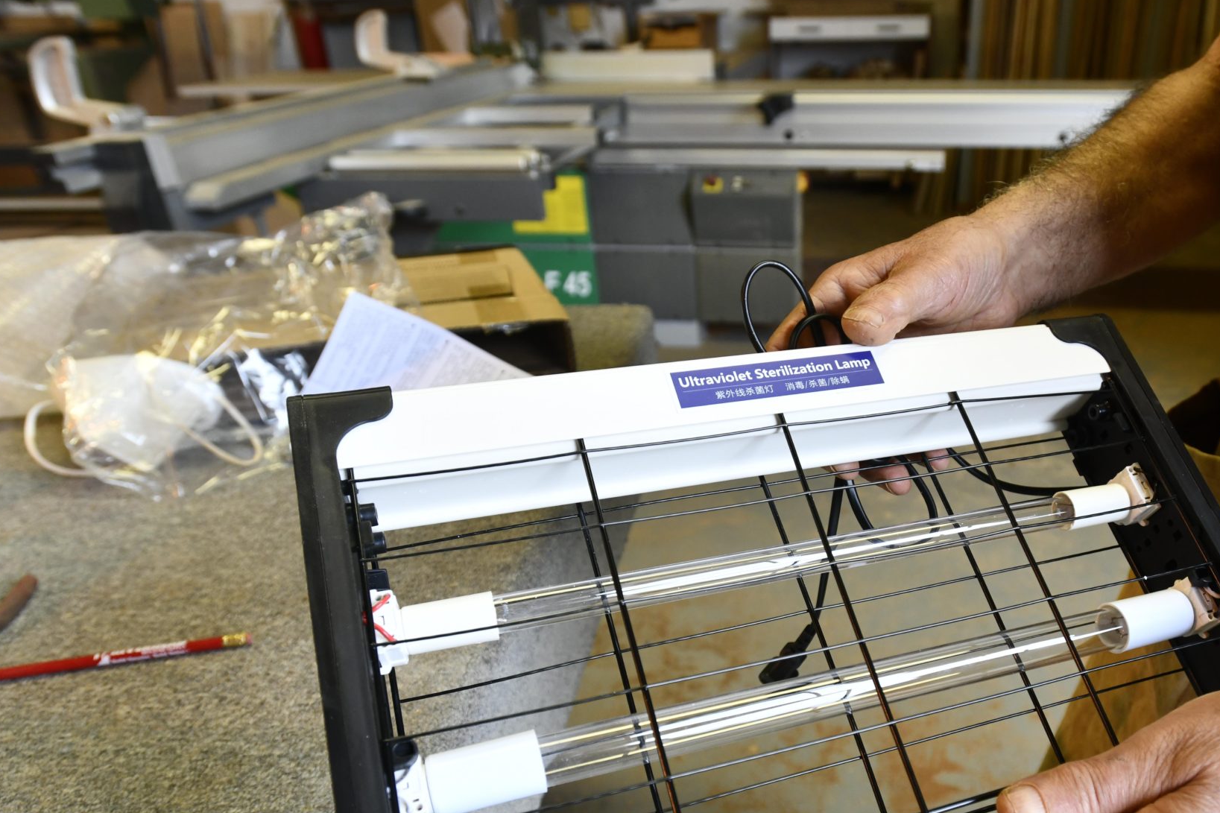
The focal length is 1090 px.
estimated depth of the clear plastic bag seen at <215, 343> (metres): 0.76
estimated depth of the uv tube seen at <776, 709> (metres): 0.42
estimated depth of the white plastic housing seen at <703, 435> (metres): 0.44
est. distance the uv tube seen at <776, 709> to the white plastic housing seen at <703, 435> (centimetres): 11
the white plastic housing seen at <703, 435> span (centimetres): 31
